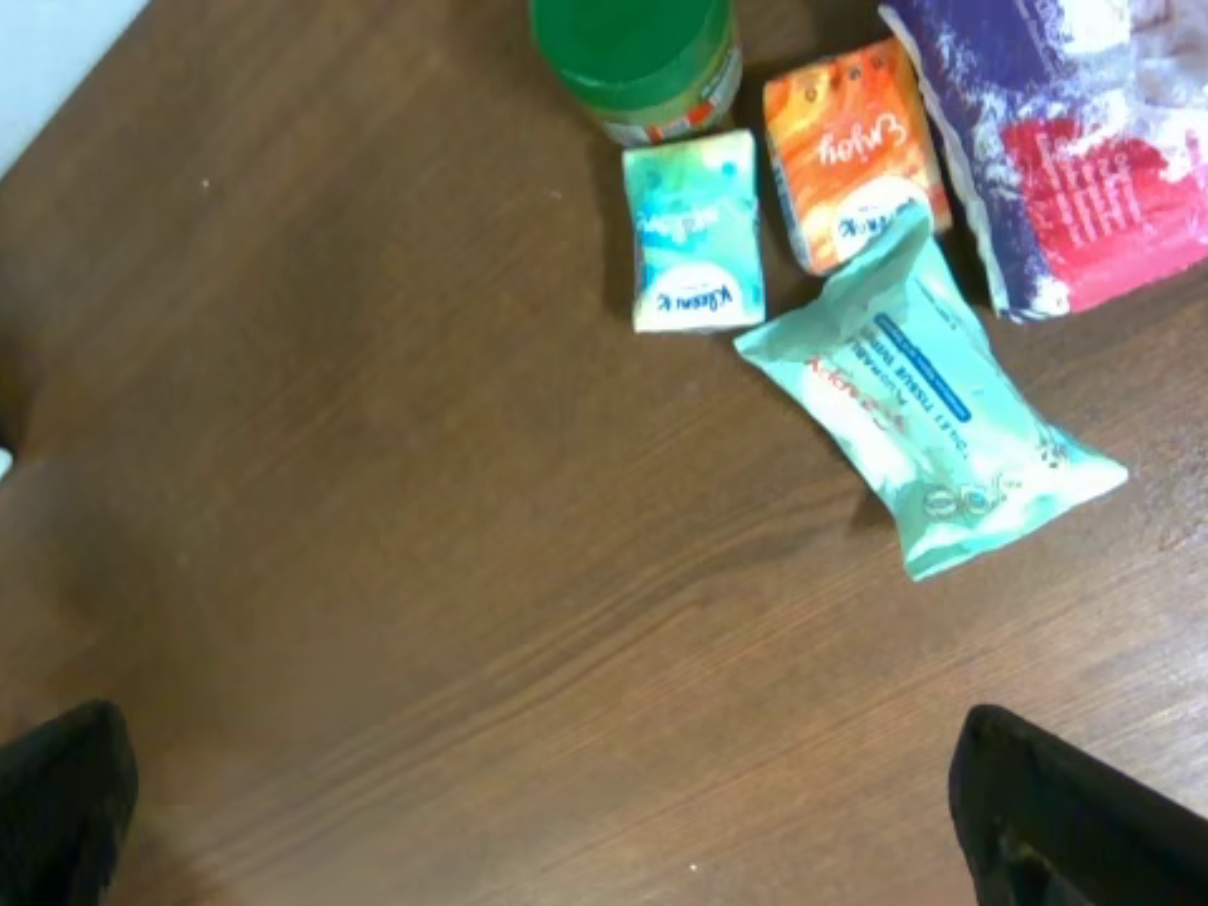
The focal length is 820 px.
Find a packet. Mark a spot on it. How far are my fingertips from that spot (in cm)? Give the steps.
Where the fingertips would meet: pixel (531, 750), depth ≈ 9.5 cm
Packet: pixel (879, 356), depth ≈ 29.5 cm
Ahead = object depth - fingertip depth = 29.5 - 9.5 = 20.0 cm
Right of the fingertips ≈ 12.5 cm
Down from the fingertips ≈ -6.9 cm
Straight-line distance = √(ahead² + right² + down²) = √(20.0² + 12.5² + (-6.9)²) = 24.6 cm
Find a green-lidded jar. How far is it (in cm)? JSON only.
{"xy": [645, 54], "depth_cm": 27.0}
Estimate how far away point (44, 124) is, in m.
0.467
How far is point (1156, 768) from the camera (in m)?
0.312
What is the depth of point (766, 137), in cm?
34.1
